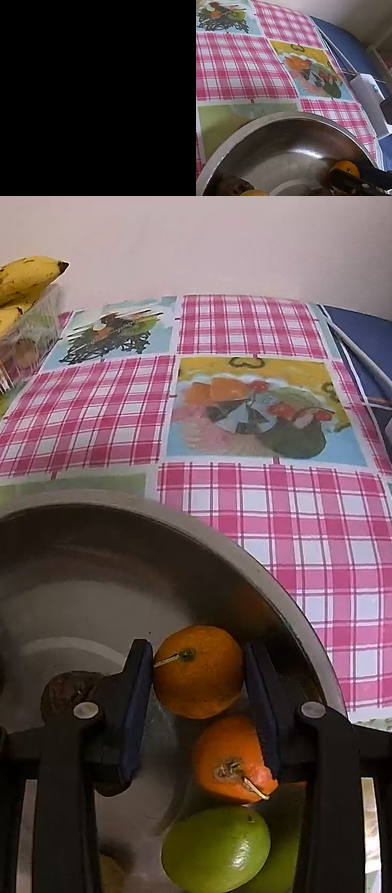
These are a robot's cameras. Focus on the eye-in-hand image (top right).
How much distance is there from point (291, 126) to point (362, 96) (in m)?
0.193

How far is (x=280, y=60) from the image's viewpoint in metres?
0.275

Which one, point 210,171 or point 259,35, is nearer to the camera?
point 210,171

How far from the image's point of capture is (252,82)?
0.217 metres

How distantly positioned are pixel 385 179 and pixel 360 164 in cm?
3.8

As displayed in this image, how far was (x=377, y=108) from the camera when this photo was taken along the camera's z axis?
313 mm

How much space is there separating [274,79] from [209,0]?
0.196m

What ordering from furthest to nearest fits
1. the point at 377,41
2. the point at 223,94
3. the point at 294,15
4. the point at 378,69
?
the point at 377,41 → the point at 378,69 → the point at 294,15 → the point at 223,94

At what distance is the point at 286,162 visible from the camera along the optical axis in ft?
0.618

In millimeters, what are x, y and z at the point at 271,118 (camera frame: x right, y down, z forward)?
(-20, 18, 171)

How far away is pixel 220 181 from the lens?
0.411ft

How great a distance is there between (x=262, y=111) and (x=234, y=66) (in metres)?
0.064

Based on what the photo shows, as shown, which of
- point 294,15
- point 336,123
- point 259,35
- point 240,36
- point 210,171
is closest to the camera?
point 210,171

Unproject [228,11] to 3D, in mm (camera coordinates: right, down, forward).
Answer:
(-96, -148, 295)

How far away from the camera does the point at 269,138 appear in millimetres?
174

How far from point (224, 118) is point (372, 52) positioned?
50.3cm

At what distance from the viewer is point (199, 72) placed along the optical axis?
7.54 inches

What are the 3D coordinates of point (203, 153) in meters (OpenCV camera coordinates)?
(-0.075, 0.045, 0.149)

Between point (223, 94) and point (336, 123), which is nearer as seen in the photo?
point (223, 94)

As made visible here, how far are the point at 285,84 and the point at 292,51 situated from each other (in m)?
0.089

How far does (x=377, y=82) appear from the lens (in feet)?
1.435

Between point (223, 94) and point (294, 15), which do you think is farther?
point (294, 15)

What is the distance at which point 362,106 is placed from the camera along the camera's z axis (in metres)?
0.333
